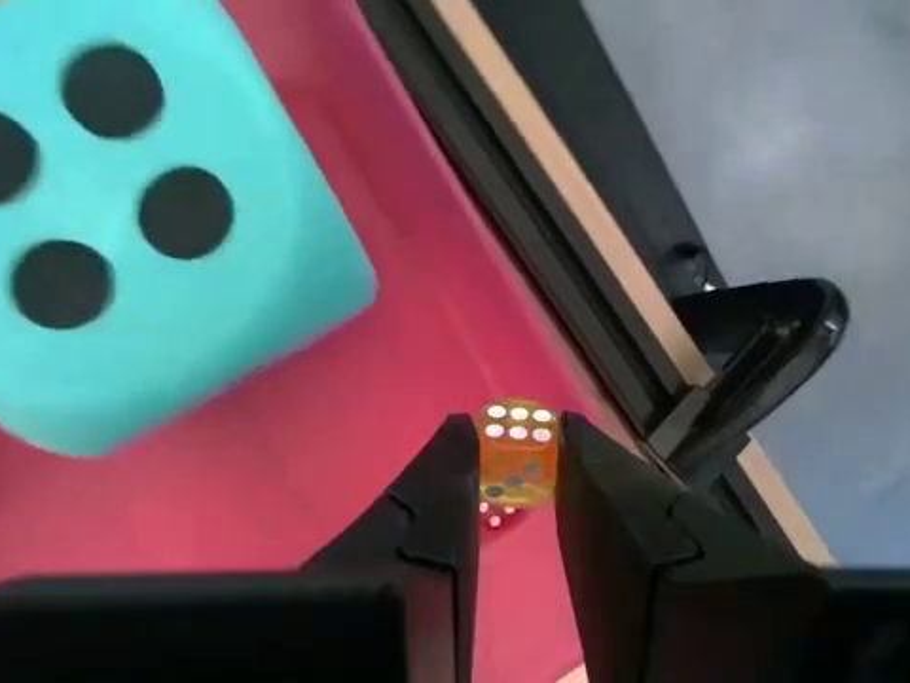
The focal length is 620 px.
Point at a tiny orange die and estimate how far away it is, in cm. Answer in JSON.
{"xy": [520, 456], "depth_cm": 10.2}
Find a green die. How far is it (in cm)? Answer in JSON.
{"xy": [88, 211], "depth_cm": 10.9}
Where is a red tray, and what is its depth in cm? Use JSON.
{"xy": [429, 323], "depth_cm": 19.7}
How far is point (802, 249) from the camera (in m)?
1.17
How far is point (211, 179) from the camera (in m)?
0.11
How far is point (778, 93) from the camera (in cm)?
115.6
